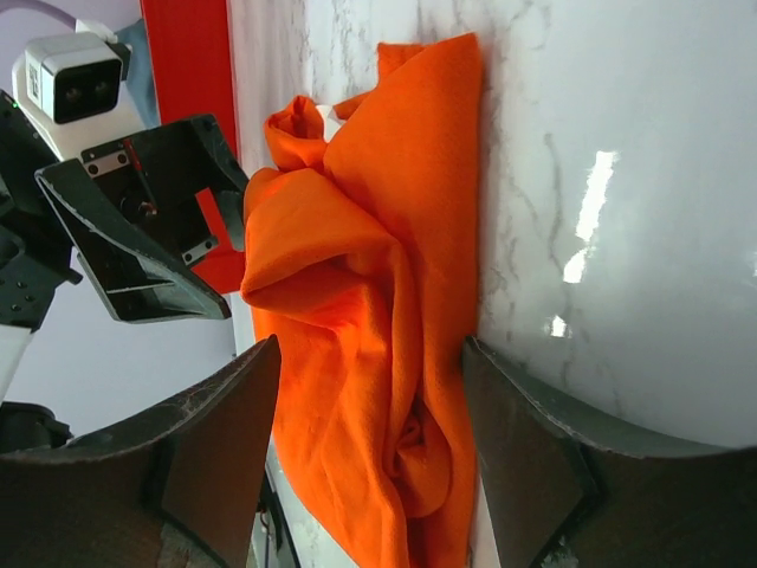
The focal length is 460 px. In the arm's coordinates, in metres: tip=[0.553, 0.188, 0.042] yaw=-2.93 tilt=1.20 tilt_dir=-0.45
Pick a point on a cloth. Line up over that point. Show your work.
Cloth: at (361, 277)
Going straight down, the gripper lands at: (385, 346)
Error right in the picture ≈ -0.014 m
Error up in the picture ≈ 0.020 m
Picture right, in the arm's axes = (cos(yaw), sin(yaw)) = (cos(-2.93), sin(-2.93)) = (-0.978, -0.210)
Picture up, in the arm's axes = (-sin(yaw), cos(yaw)) = (0.210, -0.978)
Move = error right × picture right + error up × picture up = -0.014 × (-0.978, -0.210) + 0.020 × (0.210, -0.978) = (0.018, -0.017) m
Target = tip + move = (0.553, 0.188) + (0.018, -0.017) = (0.571, 0.171) m
Distance to move = √(0.018² + (-0.017)²) = 0.025 m
Lined up to begin with (within 0.02 m)? 0.025 ≥ 0.02, so no
